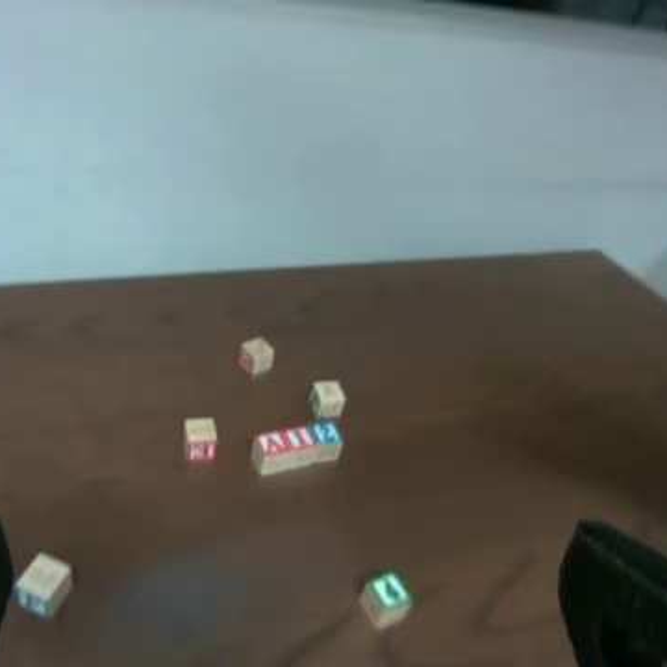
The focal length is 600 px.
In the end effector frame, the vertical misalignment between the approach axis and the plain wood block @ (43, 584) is 30.5 centimeters down.
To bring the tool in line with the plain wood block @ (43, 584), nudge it left.
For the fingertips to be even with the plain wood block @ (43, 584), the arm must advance 25.9 centimeters.
